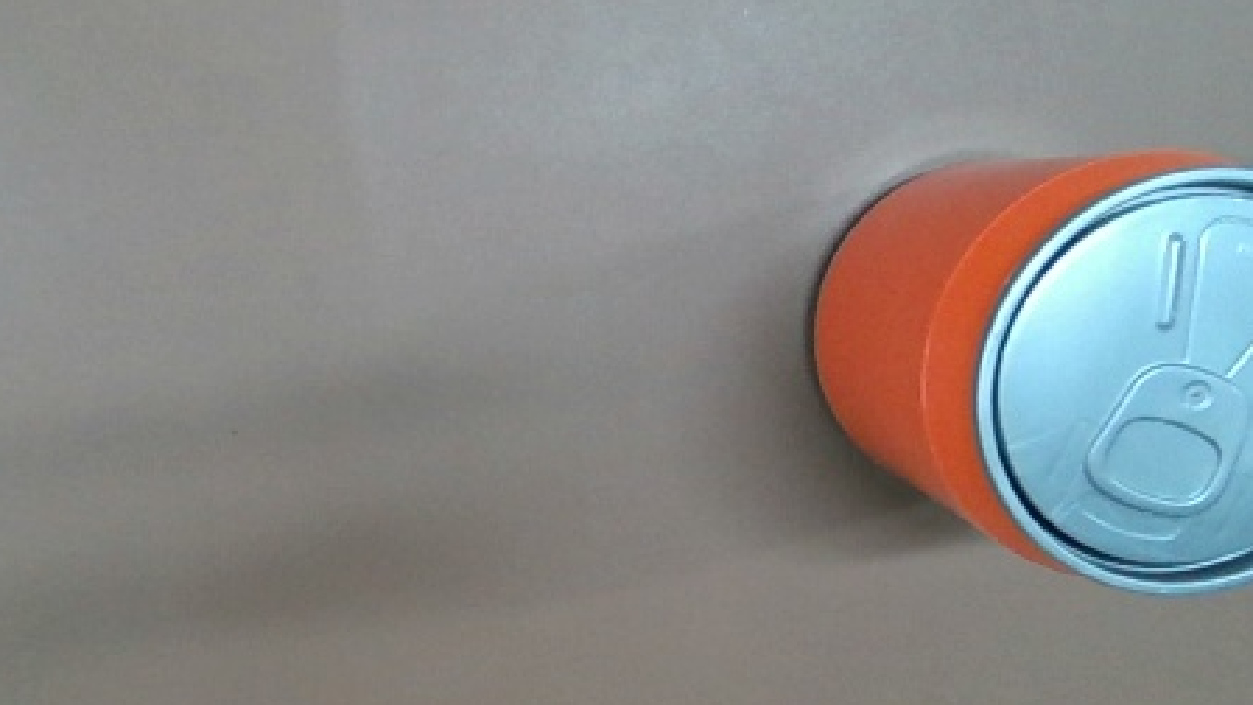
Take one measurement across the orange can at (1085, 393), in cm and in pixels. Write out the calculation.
Real span ≈ 16.7 cm
Endpoints: (1085, 158), (1085, 572)
Span in the image = 572 - 158 = 414 px
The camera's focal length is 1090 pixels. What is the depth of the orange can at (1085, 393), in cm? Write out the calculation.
Distance from the camera = focal length * real span / span in the image = 1090 * 16.7 / 414 = 44.0 cm
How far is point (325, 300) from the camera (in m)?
0.622
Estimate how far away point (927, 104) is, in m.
0.587
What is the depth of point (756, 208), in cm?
60.2
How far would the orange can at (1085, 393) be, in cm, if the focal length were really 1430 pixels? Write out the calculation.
Distance from the camera = focal length * real span / span in the image = 1430 * 16.7 / 414 = 57.7 cm
